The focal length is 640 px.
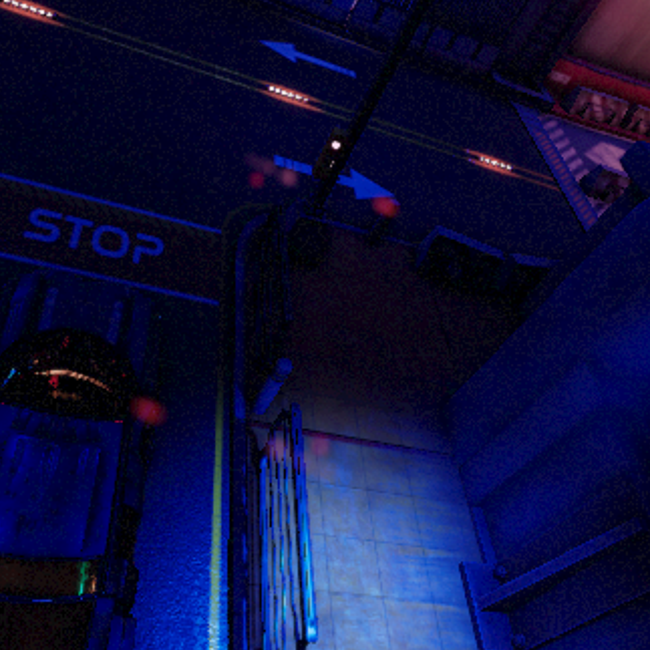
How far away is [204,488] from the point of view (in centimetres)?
816

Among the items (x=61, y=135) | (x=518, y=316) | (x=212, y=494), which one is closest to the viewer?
(x=212, y=494)

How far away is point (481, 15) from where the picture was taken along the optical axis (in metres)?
20.4

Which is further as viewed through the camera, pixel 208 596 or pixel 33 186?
pixel 33 186

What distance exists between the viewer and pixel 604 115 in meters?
23.7

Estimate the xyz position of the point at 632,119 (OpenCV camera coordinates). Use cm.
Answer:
(1128, -765, 2419)

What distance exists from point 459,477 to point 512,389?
1.65m

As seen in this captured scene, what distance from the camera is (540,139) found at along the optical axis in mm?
20546

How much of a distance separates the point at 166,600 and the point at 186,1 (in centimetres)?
1570

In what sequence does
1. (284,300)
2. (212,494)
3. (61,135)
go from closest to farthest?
(212,494) < (284,300) < (61,135)

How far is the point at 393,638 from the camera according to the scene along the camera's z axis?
7.77m

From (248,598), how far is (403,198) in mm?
10004

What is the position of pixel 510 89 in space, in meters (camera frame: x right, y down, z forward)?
(6.18, -8.00, 21.78)

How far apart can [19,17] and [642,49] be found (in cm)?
2160

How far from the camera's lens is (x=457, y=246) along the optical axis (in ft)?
41.1

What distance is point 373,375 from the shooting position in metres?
10.4

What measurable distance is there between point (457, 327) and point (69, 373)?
765 centimetres

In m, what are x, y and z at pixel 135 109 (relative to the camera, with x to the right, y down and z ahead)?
(-3.91, -4.46, 12.81)

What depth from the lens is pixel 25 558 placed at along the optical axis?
17.0 ft

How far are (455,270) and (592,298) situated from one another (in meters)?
4.82

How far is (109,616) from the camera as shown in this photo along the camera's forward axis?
17.9 ft

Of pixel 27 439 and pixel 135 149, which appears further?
pixel 135 149

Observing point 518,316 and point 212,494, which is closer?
point 212,494
